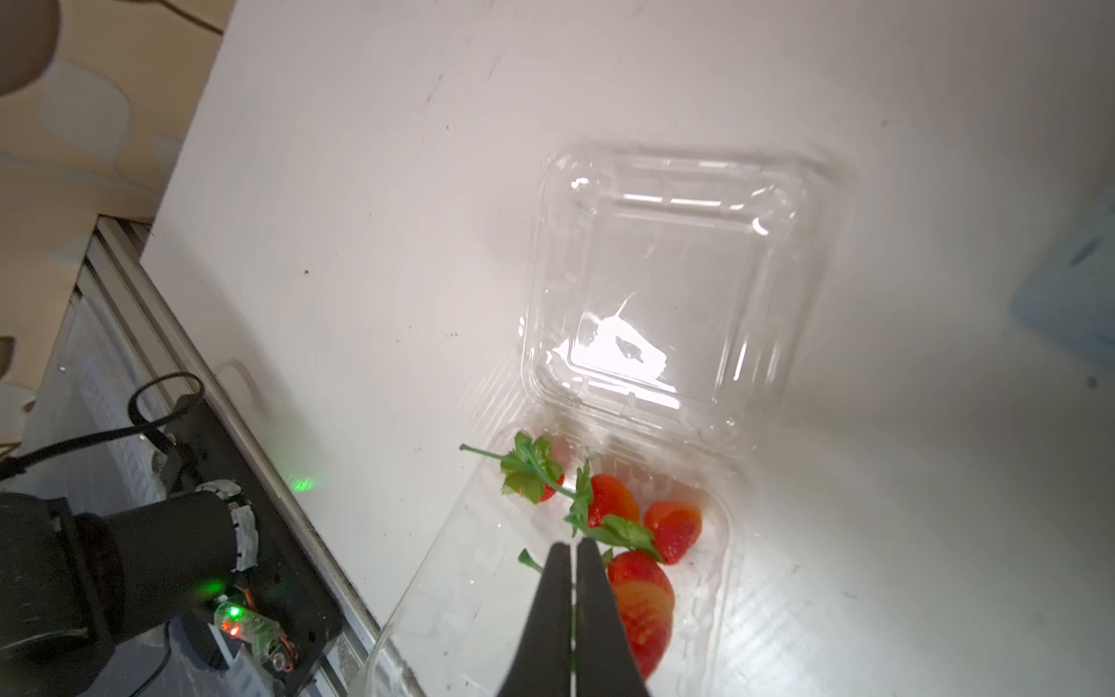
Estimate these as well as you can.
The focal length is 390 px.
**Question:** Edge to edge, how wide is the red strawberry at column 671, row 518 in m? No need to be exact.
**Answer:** 0.02 m

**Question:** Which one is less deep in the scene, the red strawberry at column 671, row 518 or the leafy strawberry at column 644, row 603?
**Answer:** the leafy strawberry

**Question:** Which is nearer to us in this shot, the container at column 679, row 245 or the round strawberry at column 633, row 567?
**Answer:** the round strawberry

